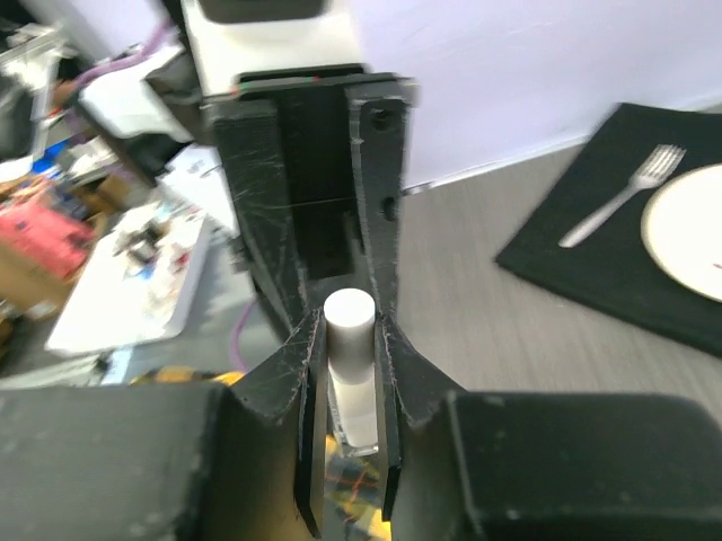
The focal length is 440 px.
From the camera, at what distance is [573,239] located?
0.56 m

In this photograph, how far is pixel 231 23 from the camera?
0.15m

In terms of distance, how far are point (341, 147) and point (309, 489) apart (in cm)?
12.8

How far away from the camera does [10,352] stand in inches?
88.94

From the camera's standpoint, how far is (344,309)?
0.13 m

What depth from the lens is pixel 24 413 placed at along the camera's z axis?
0.109 feet

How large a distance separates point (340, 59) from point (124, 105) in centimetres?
30.6

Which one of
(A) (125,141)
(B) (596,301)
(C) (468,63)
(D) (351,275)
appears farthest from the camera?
(C) (468,63)

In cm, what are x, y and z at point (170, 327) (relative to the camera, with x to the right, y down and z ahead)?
(-31.4, 9.4, 72.0)

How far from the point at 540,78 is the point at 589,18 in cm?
9.3

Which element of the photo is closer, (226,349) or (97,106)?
(97,106)

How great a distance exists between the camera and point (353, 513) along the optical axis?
0.43 meters

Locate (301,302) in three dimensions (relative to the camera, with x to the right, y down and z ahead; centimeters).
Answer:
(-2.2, 1.2, 16.3)

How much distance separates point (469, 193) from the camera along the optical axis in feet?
2.27

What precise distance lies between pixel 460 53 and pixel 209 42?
1.857 ft

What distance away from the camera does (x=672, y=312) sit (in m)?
0.46

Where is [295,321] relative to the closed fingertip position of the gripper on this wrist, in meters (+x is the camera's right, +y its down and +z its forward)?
(-0.022, 0.001, 0.014)

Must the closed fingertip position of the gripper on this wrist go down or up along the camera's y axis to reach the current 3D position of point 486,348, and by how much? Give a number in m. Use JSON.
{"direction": "down", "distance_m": 0.077}

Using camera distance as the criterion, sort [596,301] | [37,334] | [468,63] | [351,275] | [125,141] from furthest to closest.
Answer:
[37,334], [468,63], [596,301], [125,141], [351,275]

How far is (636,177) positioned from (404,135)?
1.829ft

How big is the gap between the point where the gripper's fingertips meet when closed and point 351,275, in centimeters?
6.8

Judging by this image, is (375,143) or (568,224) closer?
(375,143)

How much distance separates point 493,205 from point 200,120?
49.2 cm

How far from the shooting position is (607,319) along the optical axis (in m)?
0.50

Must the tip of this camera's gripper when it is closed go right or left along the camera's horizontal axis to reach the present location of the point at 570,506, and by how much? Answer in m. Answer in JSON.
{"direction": "right", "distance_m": 0.017}

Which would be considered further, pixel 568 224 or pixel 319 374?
pixel 568 224

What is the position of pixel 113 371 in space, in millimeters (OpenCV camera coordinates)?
(-423, 172, 743)
